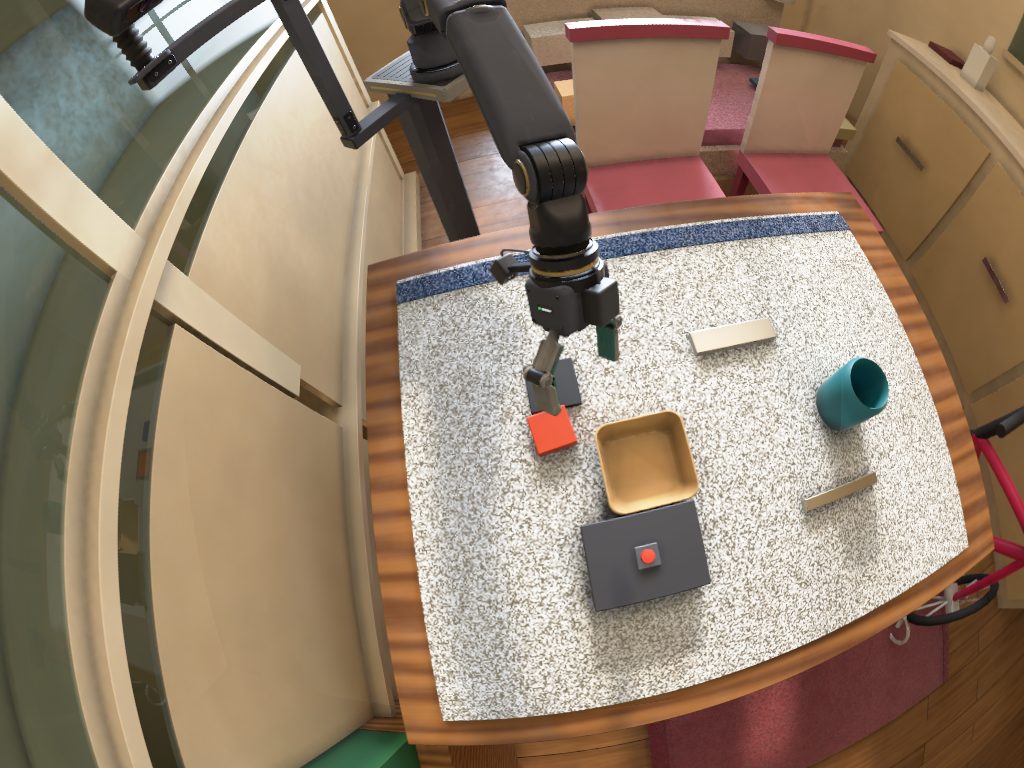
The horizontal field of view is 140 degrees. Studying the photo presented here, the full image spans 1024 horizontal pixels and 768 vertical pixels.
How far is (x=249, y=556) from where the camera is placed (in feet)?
1.645

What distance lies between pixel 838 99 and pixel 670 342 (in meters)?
1.245

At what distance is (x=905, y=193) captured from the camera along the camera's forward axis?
118.4 centimetres

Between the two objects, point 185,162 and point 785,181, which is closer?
point 185,162

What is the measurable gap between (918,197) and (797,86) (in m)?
0.974

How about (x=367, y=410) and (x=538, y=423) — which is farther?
(x=367, y=410)

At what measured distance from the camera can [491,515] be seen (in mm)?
596

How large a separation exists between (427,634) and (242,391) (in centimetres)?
47.5

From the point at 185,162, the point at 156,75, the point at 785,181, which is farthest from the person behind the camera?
the point at 785,181

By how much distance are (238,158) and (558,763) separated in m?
1.836

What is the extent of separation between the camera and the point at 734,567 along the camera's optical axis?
0.511 metres

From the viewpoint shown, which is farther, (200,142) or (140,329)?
(200,142)

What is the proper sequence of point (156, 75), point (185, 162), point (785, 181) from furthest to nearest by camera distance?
point (785, 181)
point (185, 162)
point (156, 75)

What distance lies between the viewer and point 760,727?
2.906ft

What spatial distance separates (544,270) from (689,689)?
59.9cm

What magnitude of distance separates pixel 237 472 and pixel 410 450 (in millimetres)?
280

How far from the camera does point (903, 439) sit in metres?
0.517

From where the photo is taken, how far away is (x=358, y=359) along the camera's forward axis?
0.978 meters

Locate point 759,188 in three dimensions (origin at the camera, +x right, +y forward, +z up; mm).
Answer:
(826, 1126, 652)

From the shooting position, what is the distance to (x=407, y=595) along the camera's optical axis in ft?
1.878

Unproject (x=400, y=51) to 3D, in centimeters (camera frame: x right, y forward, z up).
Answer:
(-66.6, 189.4, 198.7)

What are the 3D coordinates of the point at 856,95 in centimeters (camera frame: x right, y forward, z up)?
(221.4, 157.6, 185.4)

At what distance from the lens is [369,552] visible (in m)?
0.810
